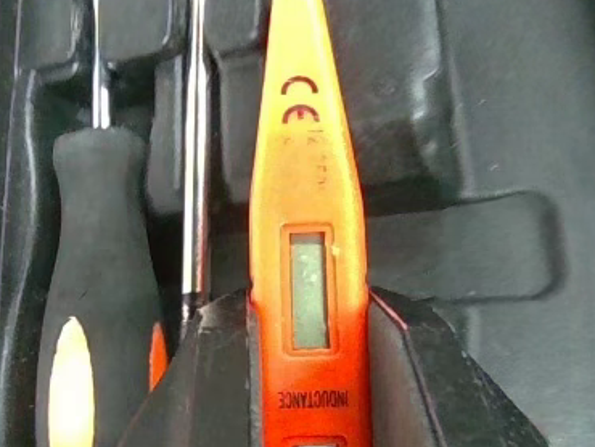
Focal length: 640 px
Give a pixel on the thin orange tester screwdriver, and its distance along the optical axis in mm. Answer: (304, 293), 90 mm
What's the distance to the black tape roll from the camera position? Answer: I can't answer that: there isn't a black tape roll in the photo.
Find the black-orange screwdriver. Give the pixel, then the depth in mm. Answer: (82, 422), 102 mm
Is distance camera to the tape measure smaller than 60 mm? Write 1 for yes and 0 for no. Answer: I don't see any tape measure in this image.
